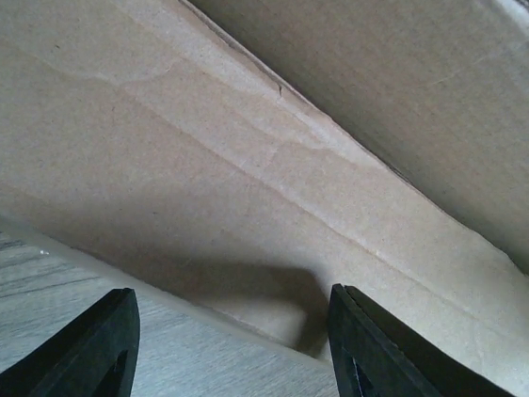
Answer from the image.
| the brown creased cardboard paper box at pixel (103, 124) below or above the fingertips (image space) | above |
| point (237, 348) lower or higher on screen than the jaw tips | lower |
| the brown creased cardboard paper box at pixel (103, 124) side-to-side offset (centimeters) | left by 2.8 |
